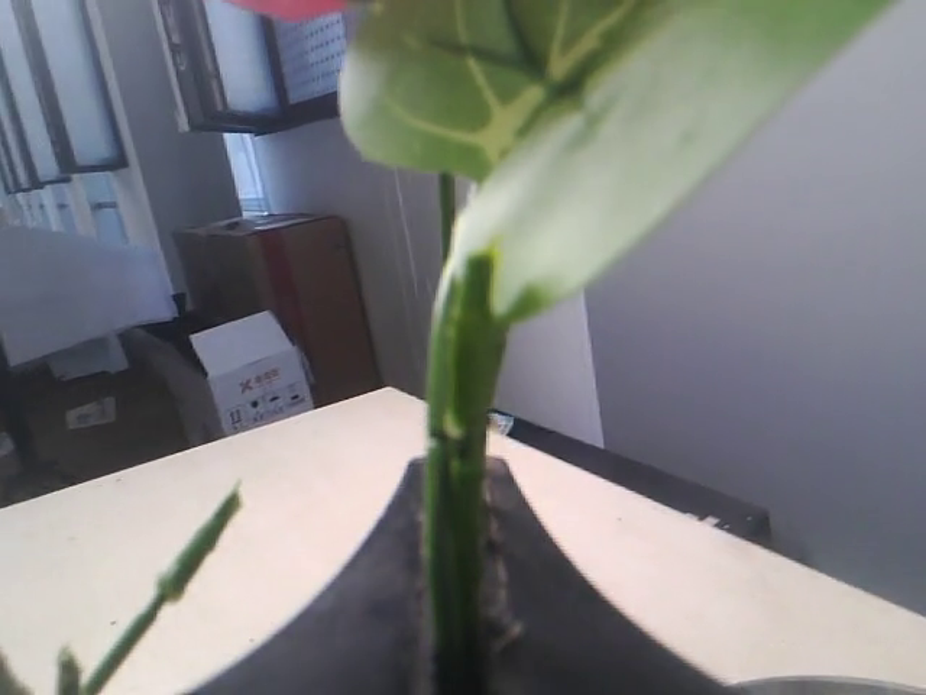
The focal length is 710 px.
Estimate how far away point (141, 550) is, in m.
0.636
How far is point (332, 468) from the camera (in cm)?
75.1
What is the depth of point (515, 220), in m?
0.082
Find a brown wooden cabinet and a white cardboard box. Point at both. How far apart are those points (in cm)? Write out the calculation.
Brown wooden cabinet: at (295, 296), depth ~ 186.3 cm
White cardboard box: at (253, 371), depth ~ 166.5 cm
Gap in the image plane ~ 18.9 cm
Depth gap = 186.3 - 166.5 = 19.8 cm
Straight-line distance = sqrt(gap in the image plane**2 + depth gap**2) = sqrt(18.9**2 + 19.8**2) = 27.4 cm
